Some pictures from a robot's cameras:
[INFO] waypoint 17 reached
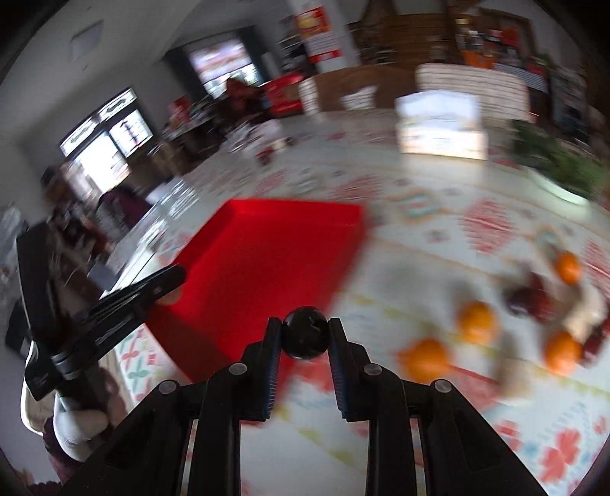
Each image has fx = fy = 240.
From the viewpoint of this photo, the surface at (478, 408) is 10.7 centimetres away.
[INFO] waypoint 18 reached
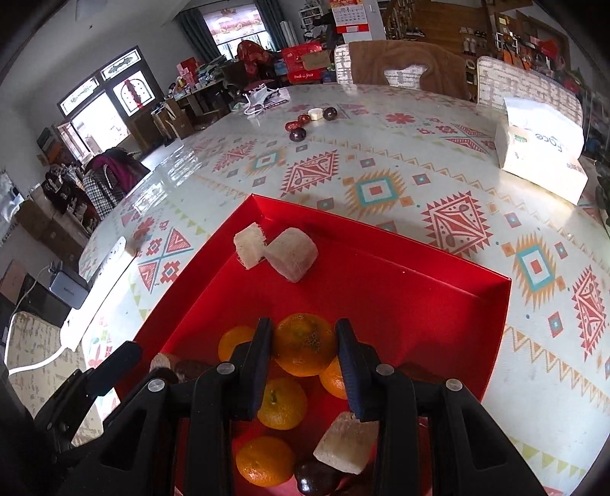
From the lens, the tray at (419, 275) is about 15.9 centimetres away.
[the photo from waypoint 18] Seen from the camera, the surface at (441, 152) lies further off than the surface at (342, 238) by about 5.4 centimetres.
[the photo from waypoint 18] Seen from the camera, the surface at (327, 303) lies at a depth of 16.9 centimetres.
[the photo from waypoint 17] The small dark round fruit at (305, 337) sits 10.9 centimetres from the camera.
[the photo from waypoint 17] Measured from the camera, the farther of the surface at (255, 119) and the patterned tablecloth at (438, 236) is the surface at (255, 119).
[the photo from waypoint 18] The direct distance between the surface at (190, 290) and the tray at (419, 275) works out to 19.4 centimetres.
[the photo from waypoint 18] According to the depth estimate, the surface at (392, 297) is 15.7 centimetres from the camera.
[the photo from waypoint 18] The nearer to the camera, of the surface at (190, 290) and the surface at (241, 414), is the surface at (241, 414).
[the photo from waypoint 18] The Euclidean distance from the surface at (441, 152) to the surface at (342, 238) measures 20.1 centimetres.
